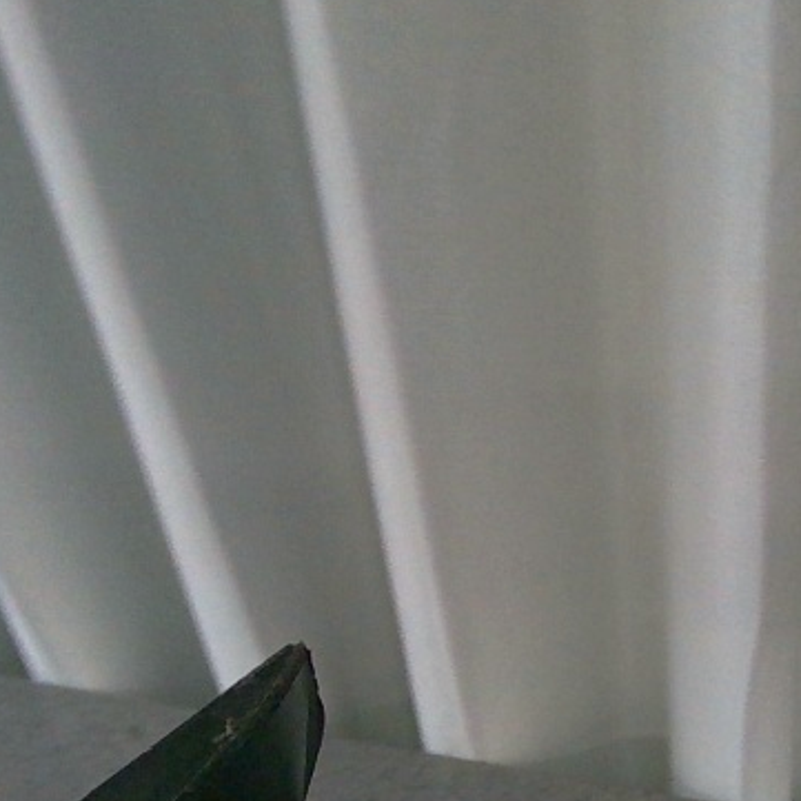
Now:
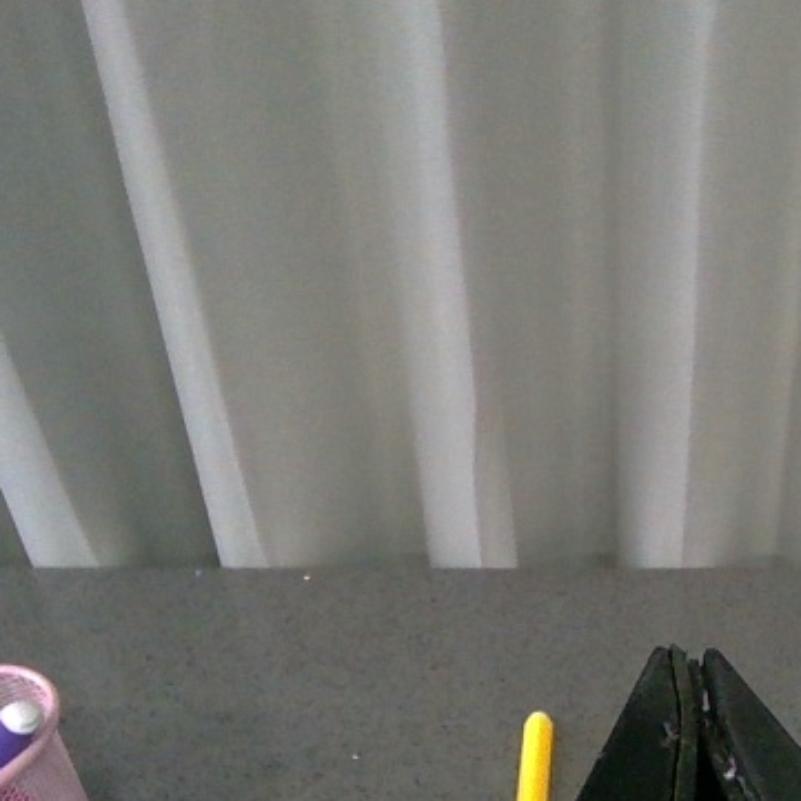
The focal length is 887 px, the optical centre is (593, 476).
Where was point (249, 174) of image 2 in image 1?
[487, 303]
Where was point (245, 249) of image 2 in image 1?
[475, 397]
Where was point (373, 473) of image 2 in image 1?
[612, 658]
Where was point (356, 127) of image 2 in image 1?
[629, 242]
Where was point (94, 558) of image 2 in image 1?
hidden
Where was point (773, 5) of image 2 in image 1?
out of view
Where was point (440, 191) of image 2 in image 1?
[739, 339]
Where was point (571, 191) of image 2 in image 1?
out of view
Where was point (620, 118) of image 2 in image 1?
out of view
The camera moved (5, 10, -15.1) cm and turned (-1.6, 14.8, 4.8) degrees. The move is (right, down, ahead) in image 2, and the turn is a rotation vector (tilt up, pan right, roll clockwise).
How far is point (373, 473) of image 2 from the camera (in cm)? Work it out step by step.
In image 1: (612, 658)
Lens distortion: small
Without the rotation = (612, 658) rotated by (1.6, -14.8, -4.8) degrees = (394, 644)
Shift in y = 644 - 473 = 171 px
Pixels from centre = 644 - 476 = 168 px
Depth = (focal length · move down - pixels from centre · move ahead) / shift = (887 · 10 - 168 · (-15.1)) / 171 = (8870 - (-2536.8)) / 171 = 11406.8 / 171 = 66.7 cm
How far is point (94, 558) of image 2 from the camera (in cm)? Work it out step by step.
In image 1: hidden, so can't triangulate
Depth ≈ 64.6 cm
